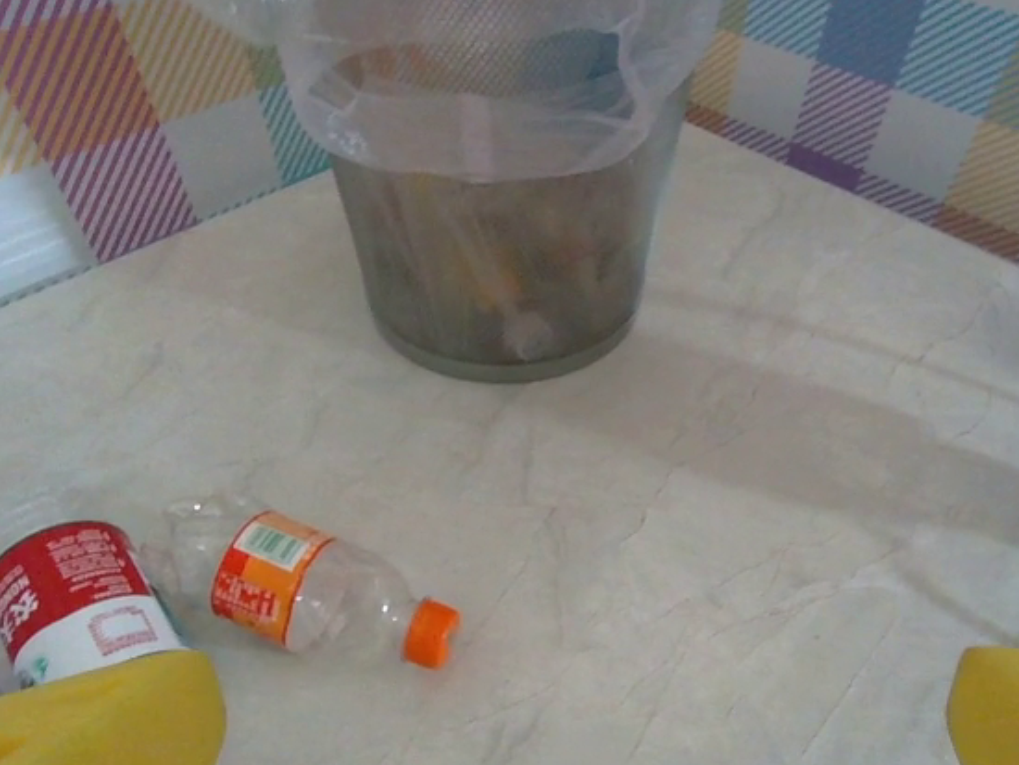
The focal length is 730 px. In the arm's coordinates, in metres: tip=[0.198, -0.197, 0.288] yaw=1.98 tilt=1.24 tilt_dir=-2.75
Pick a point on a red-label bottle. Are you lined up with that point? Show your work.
Red-label bottle: at (71, 606)
Spot straight below the gripper: below the image
Error right in the image ~ -0.211 m
Error up in the image ~ 0.123 m
Image right, in the arm's axes = (cos(yaw), sin(yaw)) = (cos(1.98), sin(1.98)) = (-0.398, 0.917)
Image up, in the arm's axes = (-sin(yaw), cos(yaw)) = (-0.917, -0.398)
Move = error right * image right + error up * image up = -0.211 * (-0.398, 0.917) + 0.123 * (-0.917, -0.398) = (-0.029, -0.242) m
Target = tip + move = (0.198, -0.197) + (-0.029, -0.242) = (0.169, -0.439) m
Distance to move = sqrt((-0.029)**2 + (-0.242)**2) = 0.244 m
Lined up (within 0.02 m)? 0.244 >= 0.02, so no
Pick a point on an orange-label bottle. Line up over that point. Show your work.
Orange-label bottle: at (302, 597)
Spot straight below the gripper: below the image
Error right in the image ~ -0.117 m
Error up in the image ~ 0.137 m
Image right, in the arm's axes = (cos(yaw), sin(yaw)) = (cos(1.98), sin(1.98)) = (-0.398, 0.917)
Image up, in the arm's axes = (-sin(yaw), cos(yaw)) = (-0.917, -0.398)
Move = error right * image right + error up * image up = -0.117 * (-0.398, 0.917) + 0.137 * (-0.917, -0.398) = (-0.079, -0.162) m
Target = tip + move = (0.198, -0.197) + (-0.079, -0.162) = (0.119, -0.359) m
Distance to move = sqrt((-0.079)**2 + (-0.162)**2) = 0.180 m
Lined up already (within 0.02 m)? 0.180 >= 0.02, so no
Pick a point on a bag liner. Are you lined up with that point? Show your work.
Bag liner: at (497, 78)
Spot straight below the gripper: below the image
Error right in the image ~ -0.034 m
Error up in the image ~ 0.300 m
Image right, in the arm's axes = (cos(yaw), sin(yaw)) = (cos(1.98), sin(1.98)) = (-0.398, 0.917)
Image up, in the arm's axes = (-sin(yaw), cos(yaw)) = (-0.917, -0.398)
Move = error right * image right + error up * image up = -0.034 * (-0.398, 0.917) + 0.300 * (-0.917, -0.398) = (-0.262, -0.151) m
Target = tip + move = (0.198, -0.197) + (-0.262, -0.151) = (-0.064, -0.348) m
Distance to move = sqrt((-0.262)**2 + (-0.151)**2) = 0.302 m
Lined up (within 0.02 m)? 0.302 >= 0.02, so no
